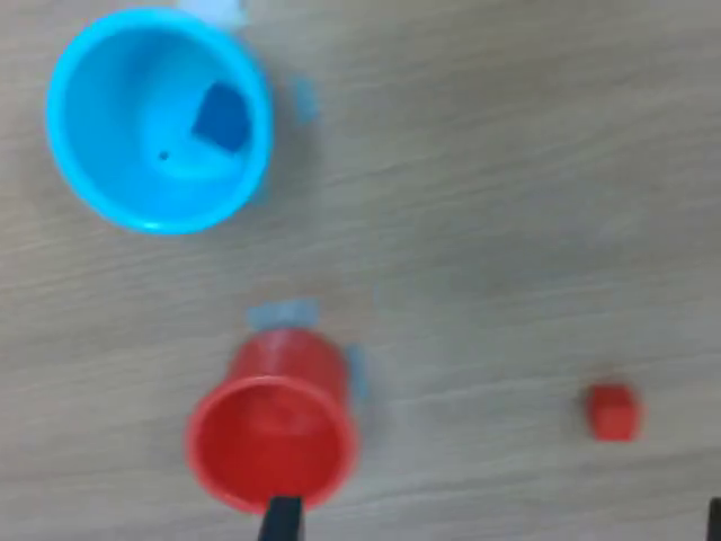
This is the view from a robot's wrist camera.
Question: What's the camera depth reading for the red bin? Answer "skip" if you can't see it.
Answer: 0.387 m.

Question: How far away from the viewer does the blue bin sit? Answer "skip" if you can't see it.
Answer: 0.339 m.

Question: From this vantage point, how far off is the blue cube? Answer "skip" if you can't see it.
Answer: 0.351 m.

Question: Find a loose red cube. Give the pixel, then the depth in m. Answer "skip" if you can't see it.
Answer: x=613, y=410, 0.425 m

